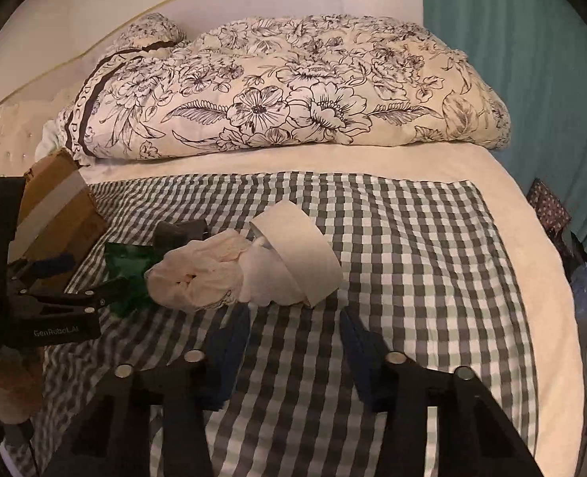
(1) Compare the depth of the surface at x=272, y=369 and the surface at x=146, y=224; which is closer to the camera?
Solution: The surface at x=272, y=369.
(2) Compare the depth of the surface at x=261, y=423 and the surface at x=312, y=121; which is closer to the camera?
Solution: The surface at x=261, y=423.
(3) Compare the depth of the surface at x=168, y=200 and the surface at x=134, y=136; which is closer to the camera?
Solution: The surface at x=168, y=200.
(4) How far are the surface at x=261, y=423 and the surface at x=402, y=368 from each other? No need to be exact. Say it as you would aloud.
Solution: Five inches.
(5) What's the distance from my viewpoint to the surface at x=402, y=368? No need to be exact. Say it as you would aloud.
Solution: Three inches.
